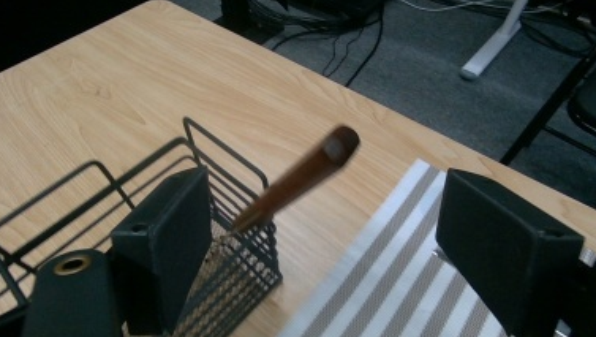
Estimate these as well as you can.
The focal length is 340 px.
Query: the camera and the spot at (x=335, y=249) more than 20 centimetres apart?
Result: yes
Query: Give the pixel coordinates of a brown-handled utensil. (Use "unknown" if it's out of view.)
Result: (x=296, y=177)
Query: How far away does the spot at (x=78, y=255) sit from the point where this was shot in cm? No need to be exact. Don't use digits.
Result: six centimetres
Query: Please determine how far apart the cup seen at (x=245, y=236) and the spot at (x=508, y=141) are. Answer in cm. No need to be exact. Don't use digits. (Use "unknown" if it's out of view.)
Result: unknown
